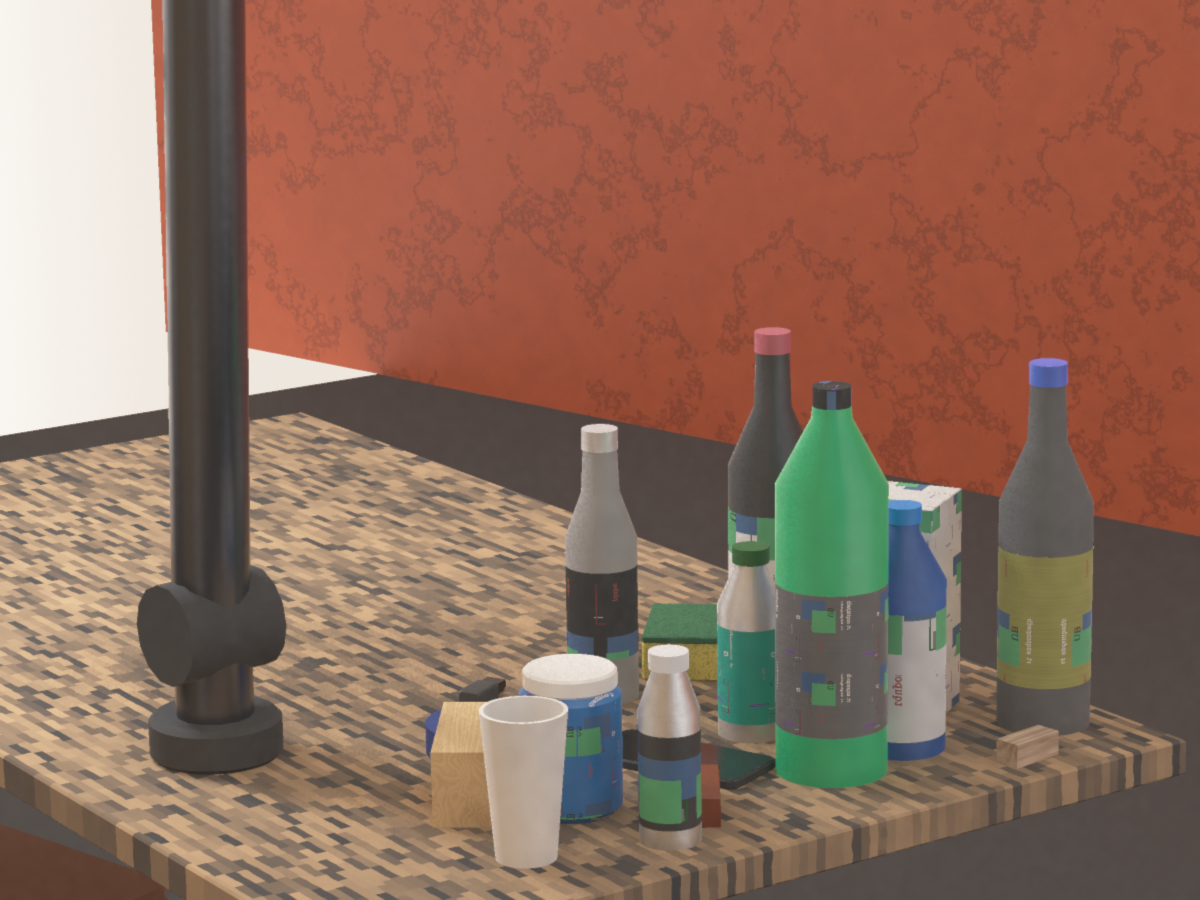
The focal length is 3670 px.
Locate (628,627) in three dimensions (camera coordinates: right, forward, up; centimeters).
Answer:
(2.4, 304.8, -14.7)

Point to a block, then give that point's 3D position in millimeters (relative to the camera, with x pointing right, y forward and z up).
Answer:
(1027, 746), at (337, 2893, -234)

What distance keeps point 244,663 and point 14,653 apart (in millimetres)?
385

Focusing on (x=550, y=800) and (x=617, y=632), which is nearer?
(x=550, y=800)

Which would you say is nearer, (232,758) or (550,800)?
(550,800)

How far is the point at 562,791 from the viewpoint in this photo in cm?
276.8

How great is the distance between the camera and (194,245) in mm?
2805

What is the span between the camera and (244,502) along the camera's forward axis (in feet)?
9.456

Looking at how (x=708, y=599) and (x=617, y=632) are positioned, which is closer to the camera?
(x=617, y=632)

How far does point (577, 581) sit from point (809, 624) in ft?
0.920

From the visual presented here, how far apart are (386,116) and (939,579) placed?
5.052m

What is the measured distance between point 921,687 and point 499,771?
1.314 ft

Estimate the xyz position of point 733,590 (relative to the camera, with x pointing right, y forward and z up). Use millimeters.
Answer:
(107, 2940, -113)

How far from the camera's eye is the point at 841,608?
281.5 cm

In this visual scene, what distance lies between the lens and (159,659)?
114.54 inches

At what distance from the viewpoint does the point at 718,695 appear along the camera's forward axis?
116.97 inches

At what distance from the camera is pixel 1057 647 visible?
2946mm

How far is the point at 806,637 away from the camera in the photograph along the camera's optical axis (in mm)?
2826
